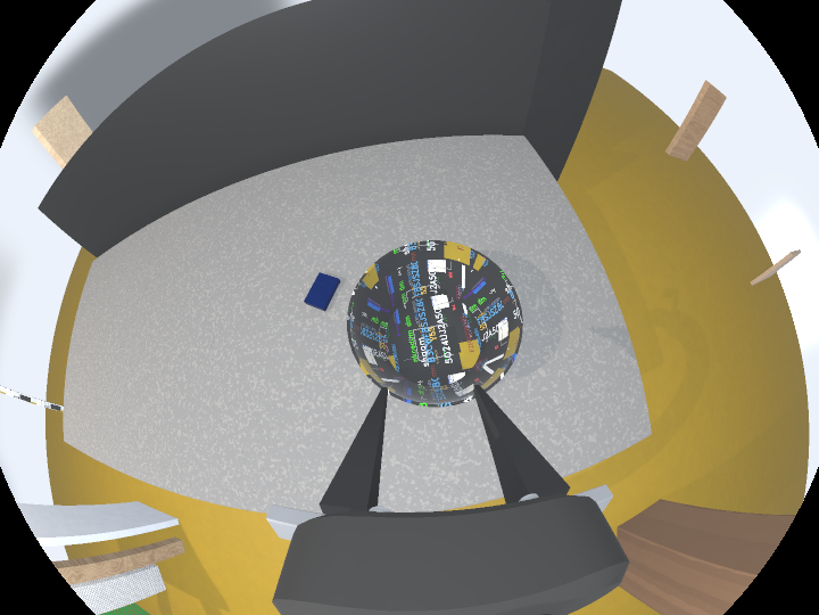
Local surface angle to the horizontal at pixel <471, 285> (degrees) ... 71
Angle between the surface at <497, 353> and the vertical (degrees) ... 17
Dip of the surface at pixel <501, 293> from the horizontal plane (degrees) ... 78
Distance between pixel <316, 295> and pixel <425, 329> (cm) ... 17.6
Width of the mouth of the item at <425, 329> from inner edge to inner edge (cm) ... 19.1
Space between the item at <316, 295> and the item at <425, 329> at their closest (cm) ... 8.7
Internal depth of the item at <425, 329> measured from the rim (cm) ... 9.2
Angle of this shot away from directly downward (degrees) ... 23
